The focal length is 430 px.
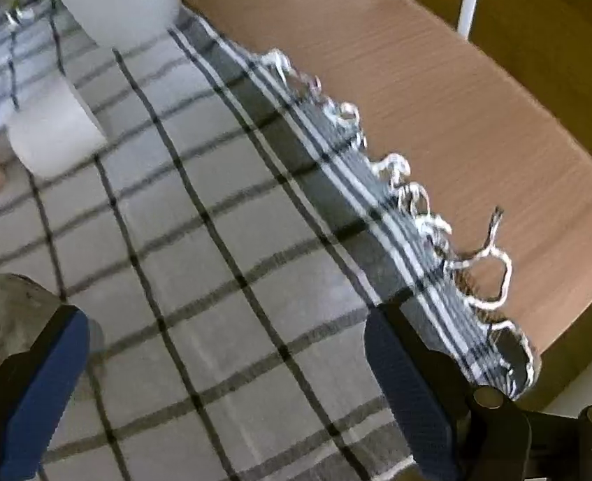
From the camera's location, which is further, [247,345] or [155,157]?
[155,157]

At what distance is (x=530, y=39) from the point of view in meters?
0.29

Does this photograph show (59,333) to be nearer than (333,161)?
Yes

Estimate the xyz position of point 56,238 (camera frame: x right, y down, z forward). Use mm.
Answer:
(-175, 2, 282)

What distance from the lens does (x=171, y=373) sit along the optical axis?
0.779ft

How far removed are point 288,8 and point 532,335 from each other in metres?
0.36

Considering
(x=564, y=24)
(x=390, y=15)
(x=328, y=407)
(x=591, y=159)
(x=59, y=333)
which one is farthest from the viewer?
(x=390, y=15)

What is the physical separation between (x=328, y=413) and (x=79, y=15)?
0.41 metres

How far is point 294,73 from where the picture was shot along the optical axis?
1.119 ft

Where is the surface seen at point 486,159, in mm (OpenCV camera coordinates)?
(145, -56, 295)

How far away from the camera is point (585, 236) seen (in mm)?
263

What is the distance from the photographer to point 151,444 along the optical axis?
0.717 feet

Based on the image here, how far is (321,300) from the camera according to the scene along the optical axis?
253mm

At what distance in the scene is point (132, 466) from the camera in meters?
0.21

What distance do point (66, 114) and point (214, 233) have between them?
13.9cm

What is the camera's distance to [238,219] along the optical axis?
0.923 ft

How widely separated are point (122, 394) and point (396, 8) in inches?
16.39

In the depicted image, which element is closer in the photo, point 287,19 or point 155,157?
point 155,157

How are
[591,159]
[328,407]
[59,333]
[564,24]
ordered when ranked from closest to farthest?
[59,333] → [328,407] → [564,24] → [591,159]

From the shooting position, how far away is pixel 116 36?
0.36m

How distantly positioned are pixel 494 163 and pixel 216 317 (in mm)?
225

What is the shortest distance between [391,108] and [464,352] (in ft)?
0.63

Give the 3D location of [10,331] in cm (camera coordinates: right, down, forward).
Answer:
(-13.2, 4.7, 16.8)
